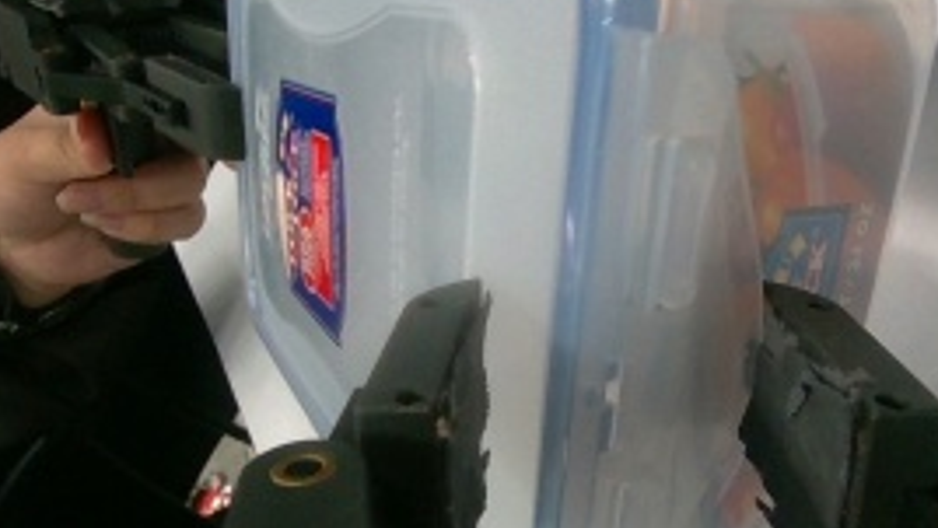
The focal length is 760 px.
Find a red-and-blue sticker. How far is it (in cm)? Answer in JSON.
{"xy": [309, 145], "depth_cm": 19.4}
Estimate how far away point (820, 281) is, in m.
0.12
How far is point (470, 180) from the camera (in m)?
0.11
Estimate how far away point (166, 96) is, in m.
0.24
